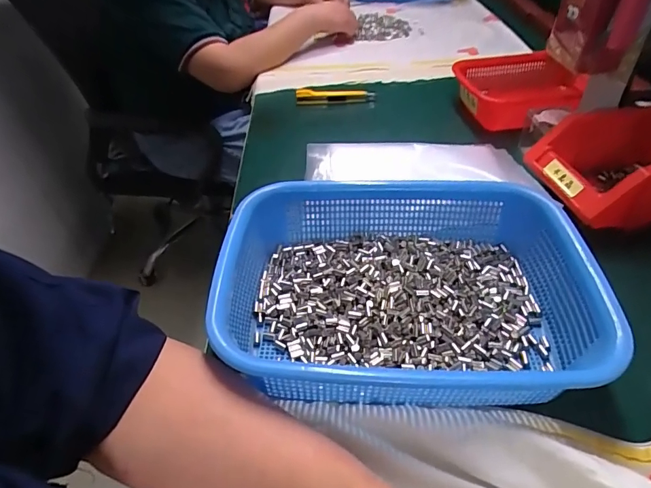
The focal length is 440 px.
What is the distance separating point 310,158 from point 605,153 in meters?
0.35

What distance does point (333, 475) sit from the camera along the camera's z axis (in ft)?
0.79

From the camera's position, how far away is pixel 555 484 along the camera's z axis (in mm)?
263

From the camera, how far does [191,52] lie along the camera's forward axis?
78.9 cm

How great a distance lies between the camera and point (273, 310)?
38.2 centimetres

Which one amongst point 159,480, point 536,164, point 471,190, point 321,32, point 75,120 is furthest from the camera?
point 75,120

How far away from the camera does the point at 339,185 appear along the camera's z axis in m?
0.41

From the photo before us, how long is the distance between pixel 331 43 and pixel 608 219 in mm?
676

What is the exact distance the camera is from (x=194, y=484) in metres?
0.26

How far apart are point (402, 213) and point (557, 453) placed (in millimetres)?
235

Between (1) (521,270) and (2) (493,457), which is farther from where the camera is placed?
(1) (521,270)

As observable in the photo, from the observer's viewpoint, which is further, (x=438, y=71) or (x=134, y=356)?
(x=438, y=71)

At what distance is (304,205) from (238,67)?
0.51 metres

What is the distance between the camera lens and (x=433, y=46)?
2.932ft

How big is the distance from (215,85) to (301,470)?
78.1 centimetres

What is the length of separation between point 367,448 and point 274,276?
17.9 centimetres

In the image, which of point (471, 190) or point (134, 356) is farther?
point (471, 190)

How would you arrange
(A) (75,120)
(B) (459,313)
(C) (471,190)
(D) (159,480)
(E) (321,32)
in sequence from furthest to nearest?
(A) (75,120) → (E) (321,32) → (C) (471,190) → (B) (459,313) → (D) (159,480)

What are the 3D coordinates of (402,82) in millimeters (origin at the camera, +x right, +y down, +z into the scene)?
(134, -281, 762)

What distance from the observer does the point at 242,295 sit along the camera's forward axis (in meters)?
0.40

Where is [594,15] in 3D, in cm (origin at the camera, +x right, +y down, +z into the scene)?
(26.9, -22.8, 43.6)

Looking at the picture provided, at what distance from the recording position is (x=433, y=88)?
0.76 metres

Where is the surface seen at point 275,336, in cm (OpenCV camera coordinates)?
(-4.2, 7.7, 36.5)
